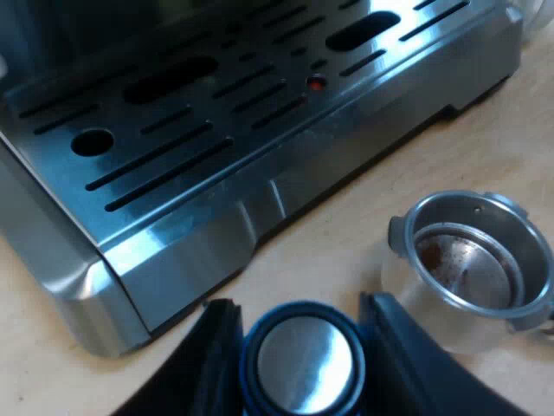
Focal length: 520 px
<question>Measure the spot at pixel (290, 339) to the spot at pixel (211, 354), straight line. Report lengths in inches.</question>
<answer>That's roughly 0.7 inches.</answer>
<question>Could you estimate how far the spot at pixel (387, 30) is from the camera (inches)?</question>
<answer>12.1 inches or so.</answer>
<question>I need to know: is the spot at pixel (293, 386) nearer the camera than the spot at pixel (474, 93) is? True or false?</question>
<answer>True</answer>
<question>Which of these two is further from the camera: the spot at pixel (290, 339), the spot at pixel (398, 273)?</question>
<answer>Farther: the spot at pixel (398, 273)</answer>
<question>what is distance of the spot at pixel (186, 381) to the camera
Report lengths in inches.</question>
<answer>Roughly 3.2 inches from the viewpoint.</answer>
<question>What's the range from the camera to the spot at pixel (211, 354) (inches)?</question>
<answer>Somewhere near 3.6 inches.</answer>
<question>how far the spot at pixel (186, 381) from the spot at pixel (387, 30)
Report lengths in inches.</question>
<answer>Somewhere around 10.8 inches.</answer>
